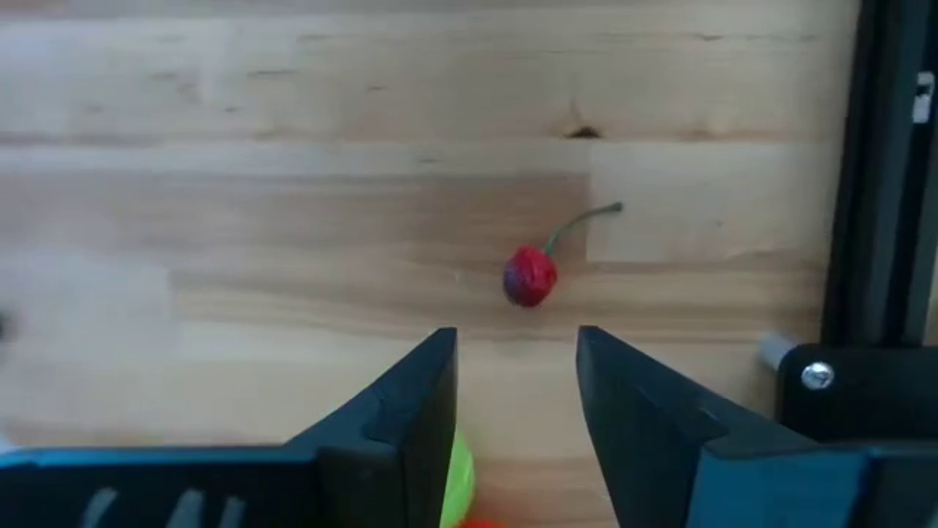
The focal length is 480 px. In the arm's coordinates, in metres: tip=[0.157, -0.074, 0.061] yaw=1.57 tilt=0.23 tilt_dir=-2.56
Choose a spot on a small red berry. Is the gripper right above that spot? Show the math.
Small red berry: at (529, 279)
Spot straight below the gripper: (532, 286)
Gap right in the image ~ -0.001 m
Gap up in the image ~ 0.002 m
Image right, in the arm's axes = (cos(yaw), sin(yaw)) = (cos(1.57), sin(1.57)) = (0.001, 1.000)
Image up, in the arm's axes = (-sin(yaw), cos(yaw)) = (-1.000, 0.001)
Move = gap right * image right + gap up * image up = -0.001 * (0.001, 1.000) + 0.002 * (-1.000, 0.001) = (-0.002, -0.001) m
New position = tip + move = (0.157, -0.074) + (-0.002, -0.001) = (0.155, -0.075) m
Length of the move = sqrt((-0.002)**2 + (-0.001)**2) = 0.002 m
Lined up (within 0.02 m)? 0.002 < 0.02, so yes
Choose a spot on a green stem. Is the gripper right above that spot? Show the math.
Green stem: at (613, 207)
Spot straight below the gripper: (532, 286)
Gap right in the image ~ 0.030 m
Gap up in the image ~ 0.028 m
Image right, in the arm's axes = (cos(yaw), sin(yaw)) = (cos(1.57), sin(1.57)) = (0.001, 1.000)
Image up, in the arm's axes = (-sin(yaw), cos(yaw)) = (-1.000, 0.001)
Move = gap right * image right + gap up * image up = 0.030 * (0.001, 1.000) + 0.028 * (-1.000, 0.001) = (-0.028, 0.030) m
New position = tip + move = (0.157, -0.074) + (-0.028, 0.030) = (0.129, -0.044) m
Length of the move = sqrt((-0.028)**2 + 0.030**2) = 0.041 m
Lined up (within 0.02 m)? 0.041 >= 0.02, so no
